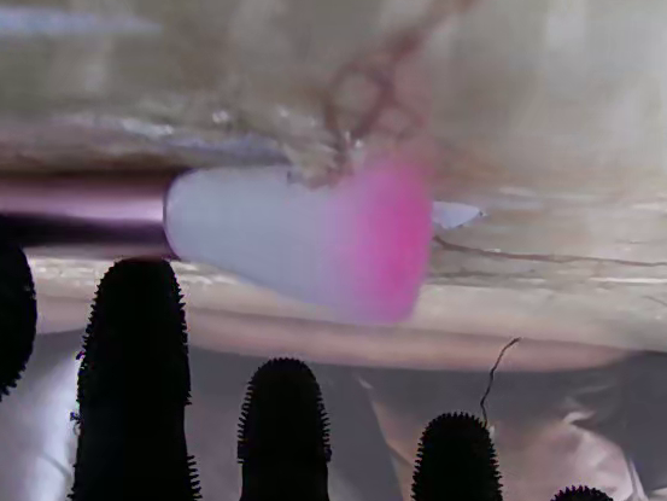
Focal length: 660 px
Measured from the camera, point x=215, y=377 is 50.8 cm away.
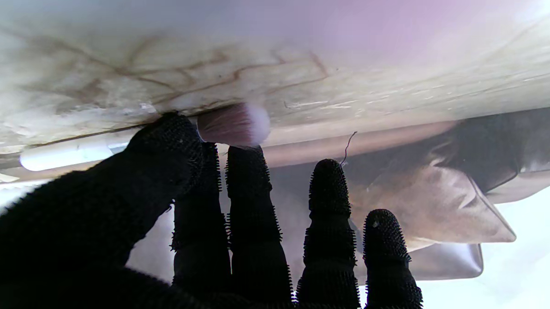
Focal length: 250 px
Measured from the camera, point x=508, y=233 is 33.2 cm away.
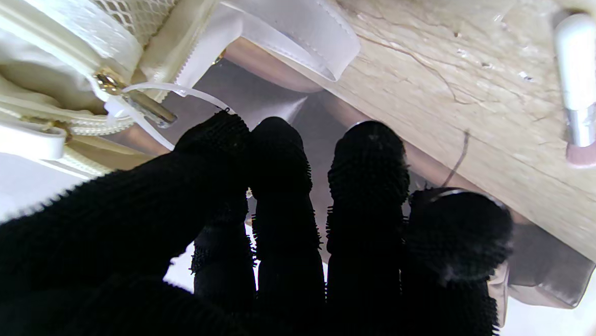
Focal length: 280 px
Measured from the camera, point x=456, y=168 is 40.0 cm away.
